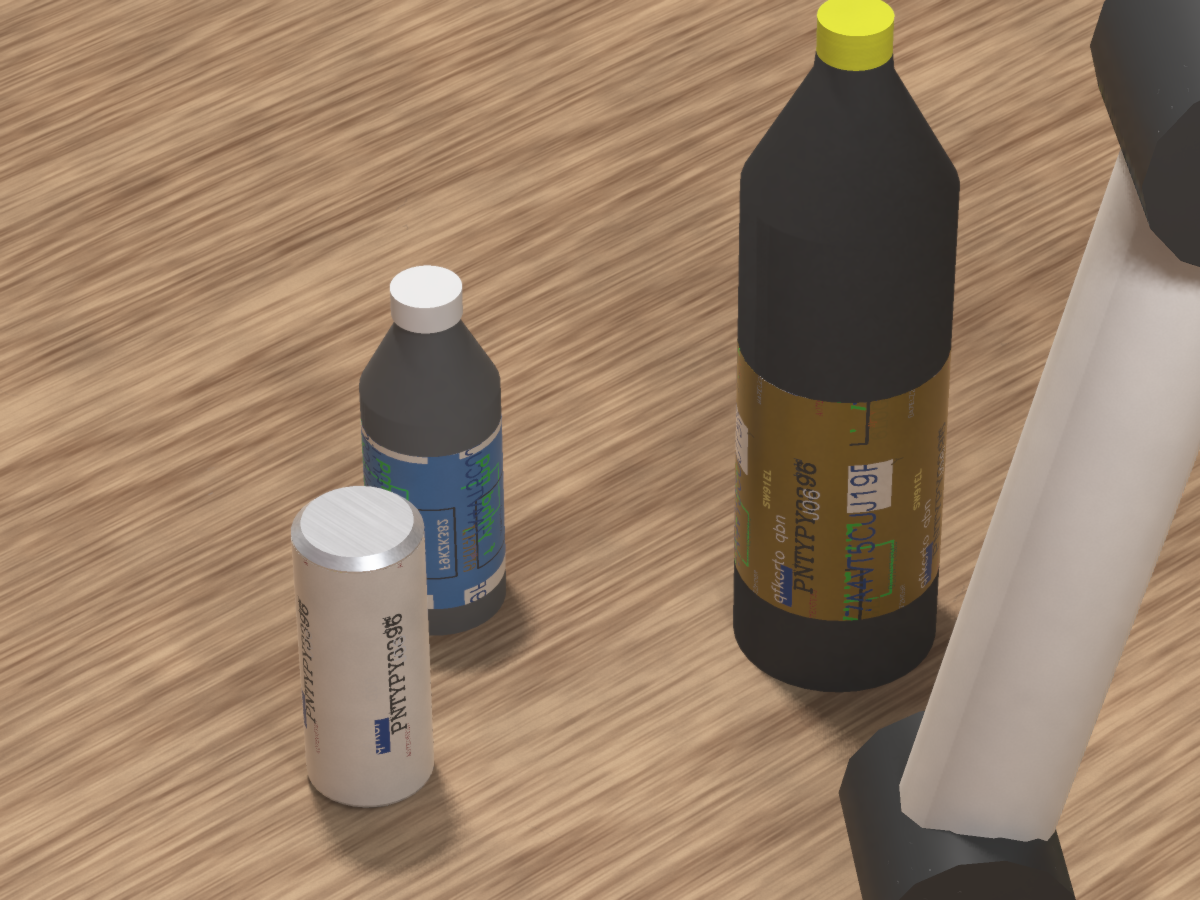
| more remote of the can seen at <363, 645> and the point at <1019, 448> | The can seen at <363, 645>. |
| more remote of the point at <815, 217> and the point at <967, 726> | The point at <815, 217>. |
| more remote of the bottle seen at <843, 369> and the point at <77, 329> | The point at <77, 329>. |
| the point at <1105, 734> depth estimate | 1.78m. |
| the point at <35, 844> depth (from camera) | 1.74m. |
